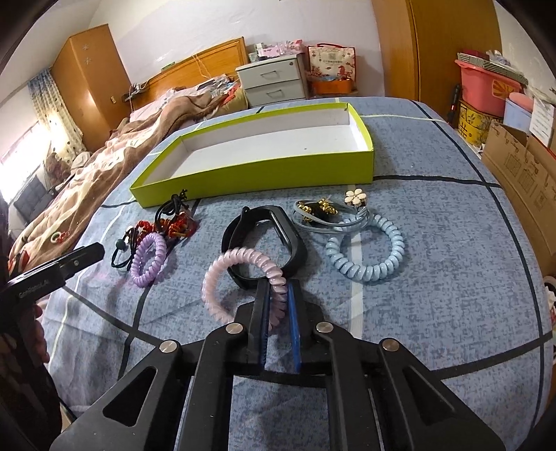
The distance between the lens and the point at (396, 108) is twenty-eight centimetres.
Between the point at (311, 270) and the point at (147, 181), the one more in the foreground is the point at (311, 270).
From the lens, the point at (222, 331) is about seven centimetres away.
